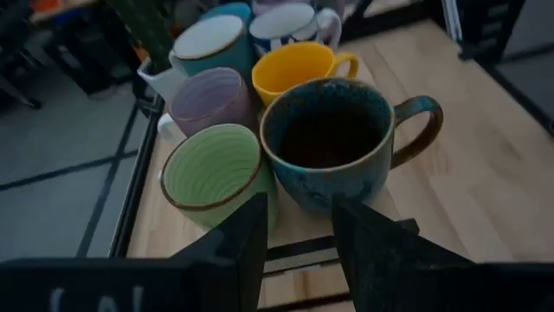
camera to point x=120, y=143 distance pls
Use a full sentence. The distance from the camera to point x=120, y=143 is 220.0 cm.
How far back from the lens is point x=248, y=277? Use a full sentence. Point x=248, y=277 lies at roughly 6.9 cm from the camera.
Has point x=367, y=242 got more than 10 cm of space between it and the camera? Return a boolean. false
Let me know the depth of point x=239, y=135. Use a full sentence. Relative to the camera, point x=239, y=135 sits at a depth of 24.4 cm.
